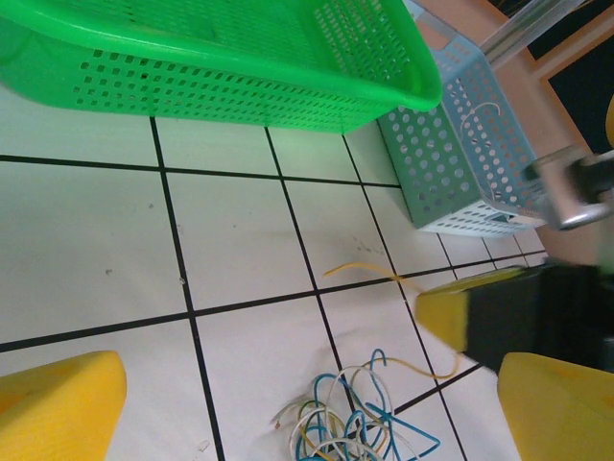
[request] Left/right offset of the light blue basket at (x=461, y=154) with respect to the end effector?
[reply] 0.14 m to the right.
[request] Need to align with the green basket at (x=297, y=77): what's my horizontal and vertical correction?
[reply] 0.01 m to the left; 0.06 m up.
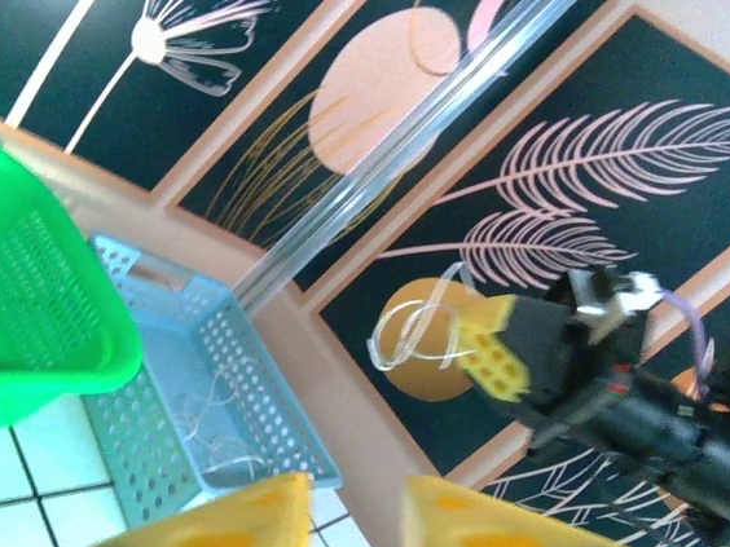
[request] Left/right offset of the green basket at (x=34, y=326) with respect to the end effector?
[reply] 0.25 m to the left.
